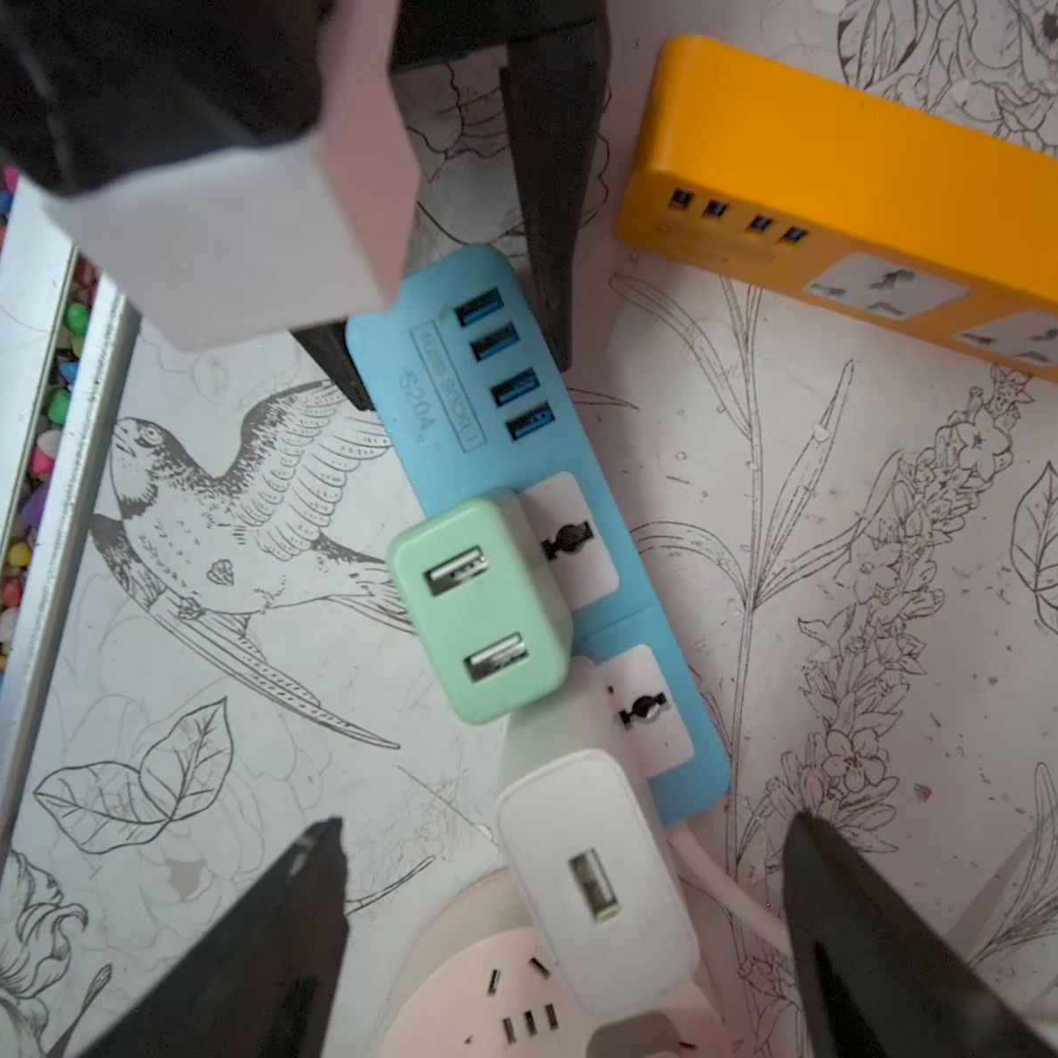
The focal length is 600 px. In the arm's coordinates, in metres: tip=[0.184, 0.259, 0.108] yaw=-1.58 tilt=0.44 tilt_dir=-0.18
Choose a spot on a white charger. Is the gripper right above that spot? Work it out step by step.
White charger: pixel (596, 880)
Spot straight below the gripper: (563, 806)
Gap right in the image ≈ 0.006 m
Gap up in the image ≈ -0.014 m
Image right, in the arm's axes = (cos(yaw), sin(yaw)) = (cos(-1.58), sin(-1.58)) = (-0.009, -1.000)
Image up, in the arm's axes = (-sin(yaw), cos(yaw)) = (1.000, -0.009)
Move = gap right × image right + gap up × image up = 0.006 × (-0.009, -1.000) + (-0.014) × (1.000, -0.009) = (-0.014, -0.006) m
Target = tip + move = (0.184, 0.259) + (-0.014, -0.006) = (0.170, 0.253) m
Distance to move = √((-0.014)² + (-0.006)²) = 0.015 m
Lined up (within 0.02 m)? 0.015 < 0.02, so yes
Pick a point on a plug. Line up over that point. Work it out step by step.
Plug: pixel (483, 608)
Spot straight below the gripper: (563, 806)
Gap right in the image ≈ -0.016 m
Gap up in the image ≈ 0.032 m
Image right, in the arm's axes = (cos(yaw), sin(yaw)) = (cos(-1.58), sin(-1.58)) = (-0.009, -1.000)
Image up, in the arm's axes = (-sin(yaw), cos(yaw)) = (1.000, -0.009)
Move = gap right × image right + gap up × image up = -0.016 × (-0.009, -1.000) + 0.032 × (1.000, -0.009) = (0.032, 0.016) m
Target = tip + move = (0.184, 0.259) + (0.032, 0.016) = (0.216, 0.275) m
Distance to move = √(0.032² + 0.016²) = 0.036 m
Lined up already (within 0.02 m)? 0.036 ≥ 0.02, so no
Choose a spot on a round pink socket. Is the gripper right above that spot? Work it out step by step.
Round pink socket: pixel (467, 999)
Spot straight below the gripper: (563, 806)
Gap right in the image ≈ -0.023 m
Gap up in the image ≈ -0.082 m
Image right, in the arm's axes = (cos(yaw), sin(yaw)) = (cos(-1.58), sin(-1.58)) = (-0.009, -1.000)
Image up, in the arm's axes = (-sin(yaw), cos(yaw)) = (1.000, -0.009)
Move = gap right × image right + gap up × image up = -0.023 × (-0.009, -1.000) + (-0.082) × (1.000, -0.009) = (-0.082, 0.024) m
Target = tip + move = (0.184, 0.259) + (-0.082, 0.024) = (0.102, 0.283) m
Distance to move = √((-0.082)² + 0.024²) = 0.085 m
Lined up (within 0.02 m)? 0.085 ≥ 0.02, so no
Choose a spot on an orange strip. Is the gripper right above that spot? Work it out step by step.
Orange strip: pixel (907, 202)
Spot straight below the gripper: (563, 806)
Gap right in the image ≈ 0.087 m
Gap up in the image ≈ 0.122 m
Image right, in the arm's axes = (cos(yaw), sin(yaw)) = (cos(-1.58), sin(-1.58)) = (-0.009, -1.000)
Image up, in the arm's axes = (-sin(yaw), cos(yaw)) = (1.000, -0.009)
Move = gap right × image right + gap up × image up = 0.087 × (-0.009, -1.000) + 0.122 × (1.000, -0.009) = (0.121, -0.088) m
Target = tip + move = (0.184, 0.259) + (0.121, -0.088) = (0.305, 0.171) m
Distance to move = √(0.121² + (-0.088)²) = 0.150 m
Lined up (within 0.02 m)? 0.150 ≥ 0.02, so no
